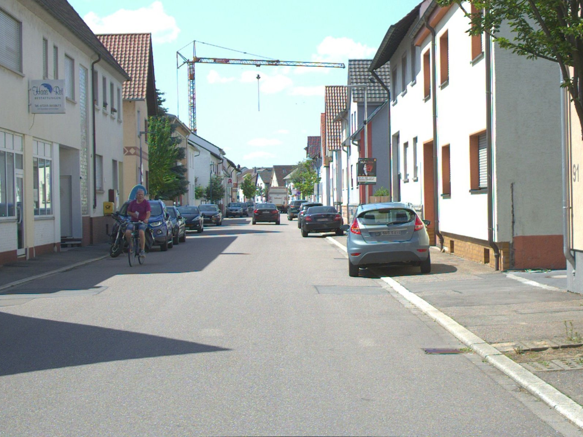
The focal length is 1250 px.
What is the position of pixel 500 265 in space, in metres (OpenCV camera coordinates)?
(4.34, 0.96, 25.95)

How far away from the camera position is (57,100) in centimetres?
3373

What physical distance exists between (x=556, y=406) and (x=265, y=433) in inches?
96.0

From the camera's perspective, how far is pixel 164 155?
7357 cm

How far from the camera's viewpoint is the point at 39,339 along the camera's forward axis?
13994 millimetres

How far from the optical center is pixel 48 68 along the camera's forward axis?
34956mm

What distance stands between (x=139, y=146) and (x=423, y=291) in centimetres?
4045

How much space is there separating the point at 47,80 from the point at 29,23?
167cm

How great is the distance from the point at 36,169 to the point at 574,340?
886 inches

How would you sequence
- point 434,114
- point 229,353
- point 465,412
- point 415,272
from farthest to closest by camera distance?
point 434,114, point 415,272, point 229,353, point 465,412

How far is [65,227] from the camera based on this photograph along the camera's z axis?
37588mm

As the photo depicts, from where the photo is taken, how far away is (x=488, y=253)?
27.6 m

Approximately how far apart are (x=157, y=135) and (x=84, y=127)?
2786 cm

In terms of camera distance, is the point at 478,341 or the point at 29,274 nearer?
the point at 478,341

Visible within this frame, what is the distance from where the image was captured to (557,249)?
2407 centimetres

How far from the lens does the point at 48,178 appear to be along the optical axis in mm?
35363

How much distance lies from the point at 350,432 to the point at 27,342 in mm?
6327

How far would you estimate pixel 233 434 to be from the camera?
8.30 metres

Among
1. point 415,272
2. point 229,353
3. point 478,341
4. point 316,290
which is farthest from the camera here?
point 415,272

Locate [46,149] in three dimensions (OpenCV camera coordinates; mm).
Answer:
(-6838, -1912, 34833)

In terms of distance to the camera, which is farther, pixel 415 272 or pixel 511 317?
pixel 415 272

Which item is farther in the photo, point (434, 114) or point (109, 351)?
point (434, 114)

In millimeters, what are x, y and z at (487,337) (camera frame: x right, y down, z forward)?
(2171, 1313, 13811)
